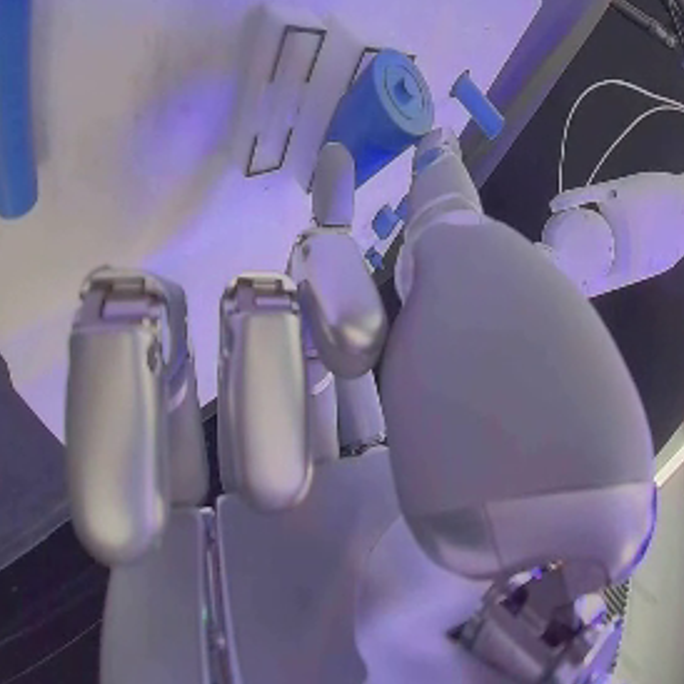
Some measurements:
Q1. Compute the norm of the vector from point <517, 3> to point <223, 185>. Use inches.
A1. About 9.8 inches.

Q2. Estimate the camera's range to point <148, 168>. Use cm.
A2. It's 10.7 centimeters away.

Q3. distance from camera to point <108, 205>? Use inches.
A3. Looks like 4.1 inches.

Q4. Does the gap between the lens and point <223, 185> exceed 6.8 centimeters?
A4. yes

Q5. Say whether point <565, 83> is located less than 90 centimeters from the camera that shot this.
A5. yes

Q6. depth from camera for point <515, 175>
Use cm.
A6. 63.2 centimeters, roughly.

